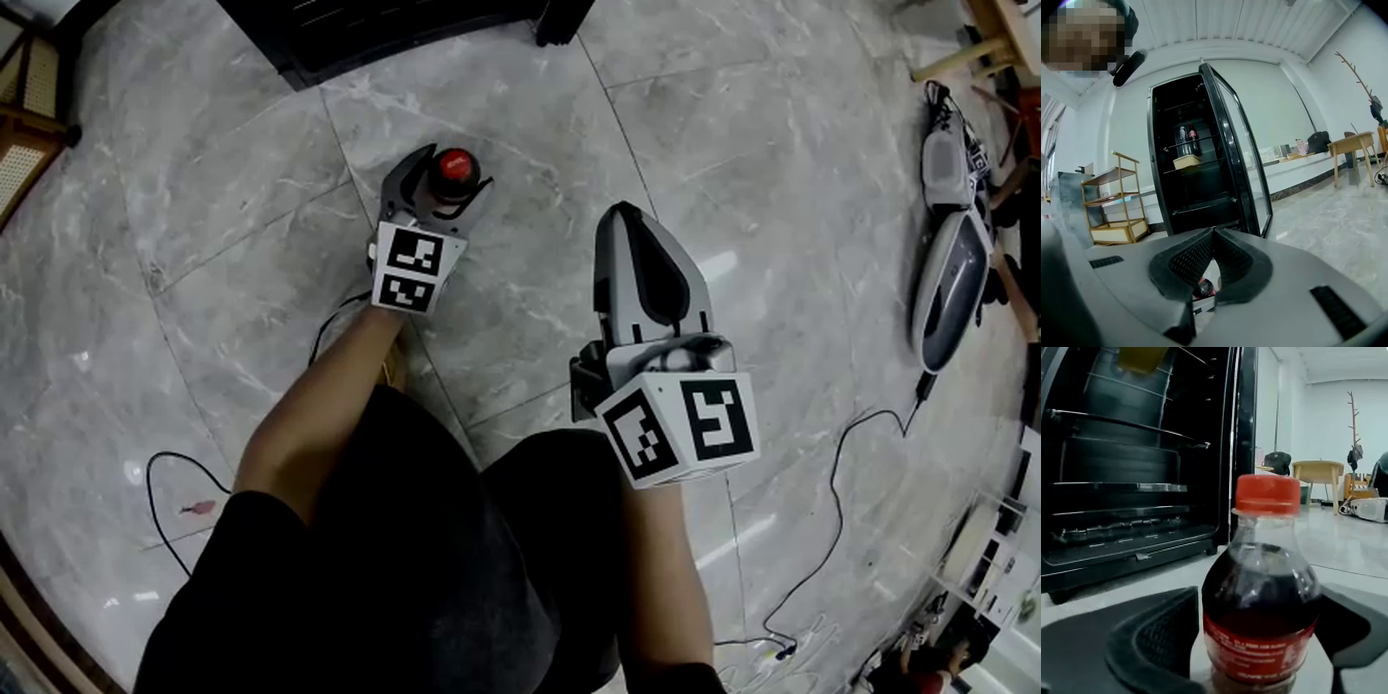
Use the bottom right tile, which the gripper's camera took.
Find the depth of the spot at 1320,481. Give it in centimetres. 130 centimetres
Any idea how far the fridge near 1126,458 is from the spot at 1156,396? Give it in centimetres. 31 centimetres
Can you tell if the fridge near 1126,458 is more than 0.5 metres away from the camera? no
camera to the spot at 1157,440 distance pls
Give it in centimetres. 54 centimetres
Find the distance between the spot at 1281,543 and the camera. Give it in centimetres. 9 centimetres
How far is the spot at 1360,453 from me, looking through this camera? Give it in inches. 51 inches
